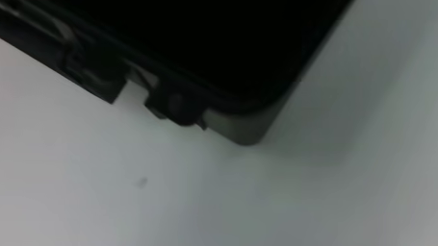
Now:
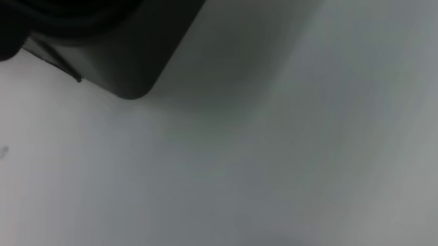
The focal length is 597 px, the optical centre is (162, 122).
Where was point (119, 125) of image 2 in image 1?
[233, 167]
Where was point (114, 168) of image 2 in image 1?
[227, 200]
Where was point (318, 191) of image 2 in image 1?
[392, 229]
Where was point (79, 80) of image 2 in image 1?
[204, 128]
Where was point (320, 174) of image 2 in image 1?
[394, 215]
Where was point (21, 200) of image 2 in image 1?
[154, 221]
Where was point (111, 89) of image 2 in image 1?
[230, 139]
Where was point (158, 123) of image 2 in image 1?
[263, 167]
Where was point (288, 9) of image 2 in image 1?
[372, 81]
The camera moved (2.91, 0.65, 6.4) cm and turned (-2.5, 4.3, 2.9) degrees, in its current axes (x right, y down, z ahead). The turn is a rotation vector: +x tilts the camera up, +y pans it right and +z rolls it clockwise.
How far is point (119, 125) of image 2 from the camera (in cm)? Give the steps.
Match in image 1: (233, 167)
Lens distortion: small
Without the rotation = (233, 167) rotated by (2.5, -4.3, -2.9) degrees = (189, 138)
Parallax in x = 189 - 119 = 70 px
Pixels from centre = 189 - 162 = 27 px
Depth = (focal length * move right - pixels from centre * move ahead) / parallax = (597 * 2.91 - 27 * 6.4) / 70 = (1737.27 - 172.8) / 70 = 1564.47 / 70 = 22.3 cm
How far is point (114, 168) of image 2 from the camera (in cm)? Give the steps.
Match in image 1: (227, 200)
Lens distortion: small
Without the rotation = (227, 200) rotated by (2.5, -4.3, -2.9) degrees = (185, 171)
Parallax in x = 185 - 114 = 71 px
Pixels from centre = 185 - 162 = 23 px
Depth = (focal length * move right - pixels from centre * move ahead) / parallax = (597 * 2.91 - 23 * 6.4) / 71 = (1737.27 - 147.2) / 71 = 1590.07 / 71 = 22.4 cm
